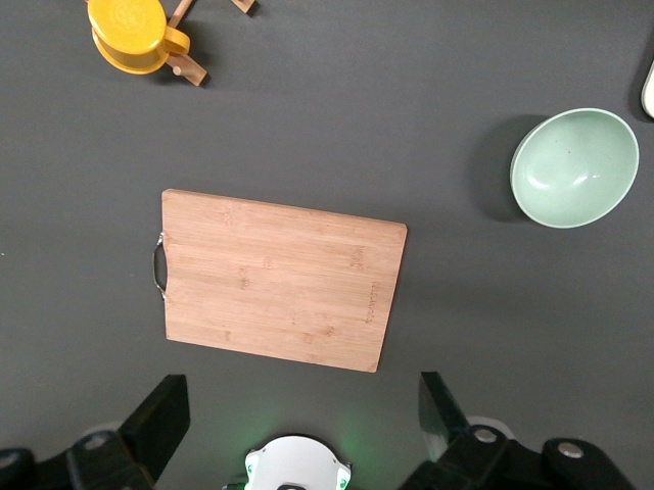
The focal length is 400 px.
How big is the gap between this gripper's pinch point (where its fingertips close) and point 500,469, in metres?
0.09

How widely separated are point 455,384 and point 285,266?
325 millimetres

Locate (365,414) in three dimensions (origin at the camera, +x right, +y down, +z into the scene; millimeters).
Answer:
(58, 274, 651)

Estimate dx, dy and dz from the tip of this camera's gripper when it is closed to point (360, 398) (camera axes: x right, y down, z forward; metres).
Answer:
(0.059, 0.180, 0.475)

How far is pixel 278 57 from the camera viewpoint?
18.45 inches

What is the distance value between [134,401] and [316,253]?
43.1 cm

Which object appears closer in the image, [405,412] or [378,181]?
[378,181]

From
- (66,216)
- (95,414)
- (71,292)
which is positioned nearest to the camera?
(66,216)

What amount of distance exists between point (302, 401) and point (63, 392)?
1.372 ft

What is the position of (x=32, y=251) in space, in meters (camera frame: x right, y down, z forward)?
(-0.445, 0.004, 0.586)

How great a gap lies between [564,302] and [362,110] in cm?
38.7

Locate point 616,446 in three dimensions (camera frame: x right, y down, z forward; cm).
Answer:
(46.4, 32.0, 63.7)

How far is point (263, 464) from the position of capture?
25.96 inches

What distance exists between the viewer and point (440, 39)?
45.0 cm

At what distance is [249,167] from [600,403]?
2.087 ft

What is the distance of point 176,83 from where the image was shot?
0.49 meters

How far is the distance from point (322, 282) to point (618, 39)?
1.475ft

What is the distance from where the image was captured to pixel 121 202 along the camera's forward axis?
1.798 ft

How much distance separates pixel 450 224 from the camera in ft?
1.73

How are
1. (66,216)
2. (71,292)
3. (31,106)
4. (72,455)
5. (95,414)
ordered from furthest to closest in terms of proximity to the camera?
(95,414)
(71,292)
(66,216)
(31,106)
(72,455)

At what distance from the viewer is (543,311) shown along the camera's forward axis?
22.14 inches

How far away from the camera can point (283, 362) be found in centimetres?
62.4

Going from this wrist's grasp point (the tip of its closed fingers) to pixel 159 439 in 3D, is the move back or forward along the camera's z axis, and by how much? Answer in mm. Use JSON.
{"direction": "back", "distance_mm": 39}

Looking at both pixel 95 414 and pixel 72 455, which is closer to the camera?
pixel 72 455

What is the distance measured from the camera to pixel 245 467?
27.54 inches

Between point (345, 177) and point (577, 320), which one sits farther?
point (577, 320)

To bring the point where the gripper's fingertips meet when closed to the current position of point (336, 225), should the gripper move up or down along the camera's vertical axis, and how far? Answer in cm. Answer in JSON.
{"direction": "up", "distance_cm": 9.4}
